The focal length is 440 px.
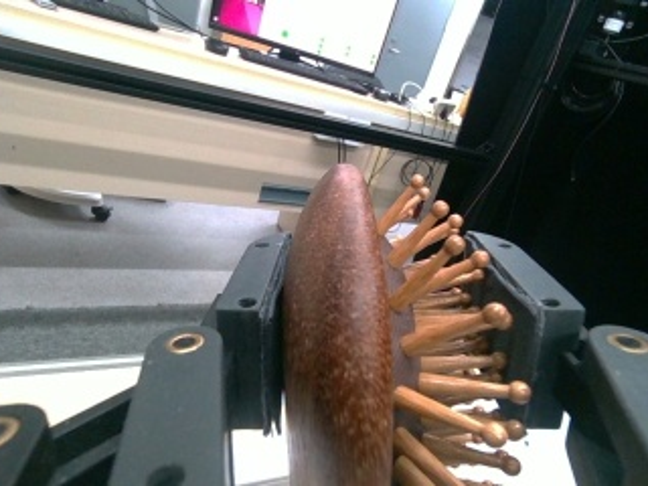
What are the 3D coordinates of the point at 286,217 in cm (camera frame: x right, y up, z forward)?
(-16.9, 11.6, 200.7)

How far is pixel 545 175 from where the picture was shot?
1286mm

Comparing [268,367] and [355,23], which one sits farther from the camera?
[355,23]

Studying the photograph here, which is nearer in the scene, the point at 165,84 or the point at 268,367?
the point at 268,367

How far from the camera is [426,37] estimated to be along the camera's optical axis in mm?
4314

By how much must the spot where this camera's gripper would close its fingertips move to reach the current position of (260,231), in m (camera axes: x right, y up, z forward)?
(-0.297, 0.058, 1.872)

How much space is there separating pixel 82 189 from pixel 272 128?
1.770 feet

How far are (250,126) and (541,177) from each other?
2.846ft

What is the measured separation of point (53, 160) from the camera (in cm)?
111.7

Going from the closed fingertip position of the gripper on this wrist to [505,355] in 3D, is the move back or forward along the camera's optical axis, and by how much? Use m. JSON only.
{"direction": "back", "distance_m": 0.030}

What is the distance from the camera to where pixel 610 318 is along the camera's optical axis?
1.17 metres

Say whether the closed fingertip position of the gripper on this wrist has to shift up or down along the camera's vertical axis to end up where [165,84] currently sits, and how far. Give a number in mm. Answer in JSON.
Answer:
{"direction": "up", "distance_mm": 307}

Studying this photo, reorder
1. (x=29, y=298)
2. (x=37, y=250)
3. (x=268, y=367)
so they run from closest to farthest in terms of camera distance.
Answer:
(x=268, y=367), (x=29, y=298), (x=37, y=250)

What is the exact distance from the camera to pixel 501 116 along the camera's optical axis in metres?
1.23

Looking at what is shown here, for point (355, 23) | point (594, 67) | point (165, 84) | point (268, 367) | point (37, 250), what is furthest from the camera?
point (355, 23)

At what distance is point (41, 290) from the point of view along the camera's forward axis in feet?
4.17

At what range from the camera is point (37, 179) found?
1.13 m

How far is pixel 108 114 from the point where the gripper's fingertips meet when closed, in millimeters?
1173

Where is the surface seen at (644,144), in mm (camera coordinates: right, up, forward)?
(827, 253, 1101)

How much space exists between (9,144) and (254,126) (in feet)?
1.95

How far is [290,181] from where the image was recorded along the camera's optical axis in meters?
1.41

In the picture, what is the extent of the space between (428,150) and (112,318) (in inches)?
39.39

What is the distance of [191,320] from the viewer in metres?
1.35

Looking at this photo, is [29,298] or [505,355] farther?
[29,298]

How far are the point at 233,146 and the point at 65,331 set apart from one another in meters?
0.67

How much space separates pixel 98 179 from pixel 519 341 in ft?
4.24

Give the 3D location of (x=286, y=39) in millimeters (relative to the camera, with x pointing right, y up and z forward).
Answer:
(-127, 693, 1495)
